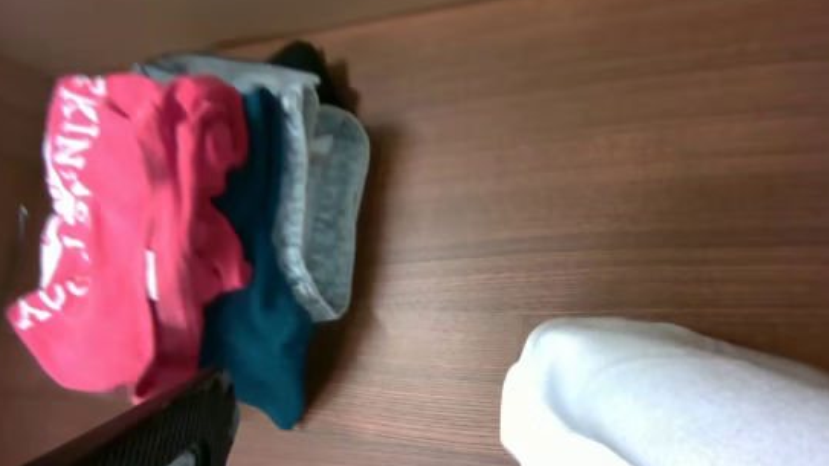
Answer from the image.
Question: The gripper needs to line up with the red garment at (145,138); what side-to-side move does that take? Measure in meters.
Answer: 0.223 metres left

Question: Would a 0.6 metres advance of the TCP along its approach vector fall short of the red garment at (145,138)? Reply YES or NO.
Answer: NO

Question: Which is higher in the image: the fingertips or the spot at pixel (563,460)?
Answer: The fingertips

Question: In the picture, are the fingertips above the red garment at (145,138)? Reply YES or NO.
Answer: NO

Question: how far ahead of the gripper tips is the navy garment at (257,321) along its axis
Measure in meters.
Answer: Roughly 0.218 metres

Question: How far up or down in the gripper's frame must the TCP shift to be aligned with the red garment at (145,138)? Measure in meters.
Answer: 0.025 metres down

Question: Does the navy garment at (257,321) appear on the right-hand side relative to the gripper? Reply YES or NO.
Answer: NO

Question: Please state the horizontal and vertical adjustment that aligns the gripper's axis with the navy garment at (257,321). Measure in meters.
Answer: 0.163 metres left, 0.155 metres down

